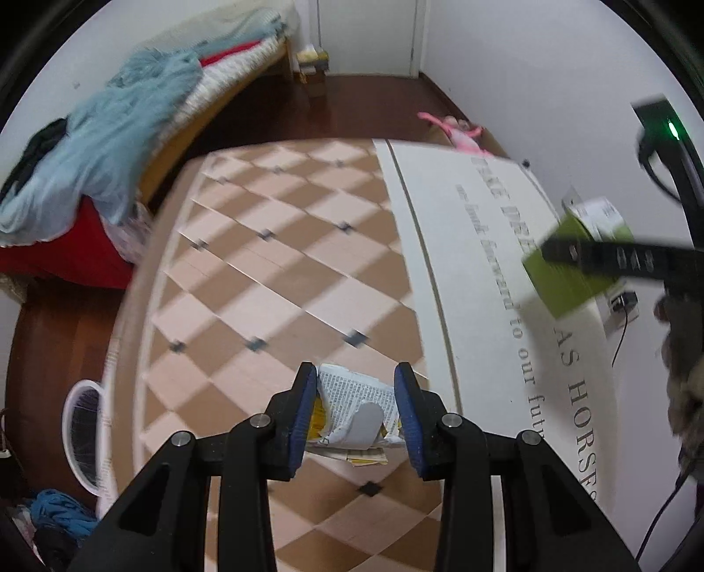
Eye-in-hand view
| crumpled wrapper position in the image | (354, 407) |
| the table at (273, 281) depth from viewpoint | 9.8 inches |
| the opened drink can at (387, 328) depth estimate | Not in the image |
